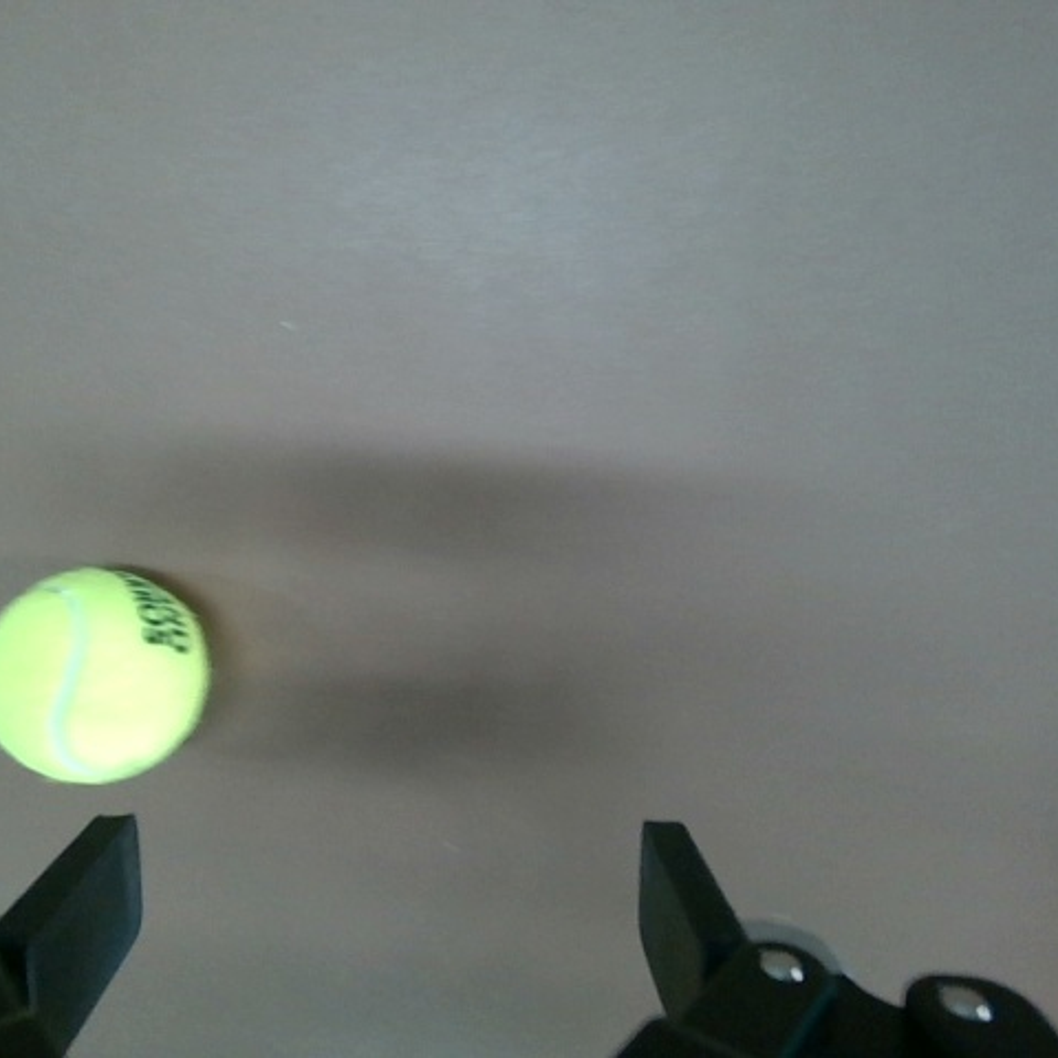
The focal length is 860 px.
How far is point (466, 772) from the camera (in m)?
0.308
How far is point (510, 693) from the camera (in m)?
0.301
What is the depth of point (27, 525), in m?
0.296
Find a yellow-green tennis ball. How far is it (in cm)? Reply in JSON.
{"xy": [93, 662], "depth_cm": 25.5}
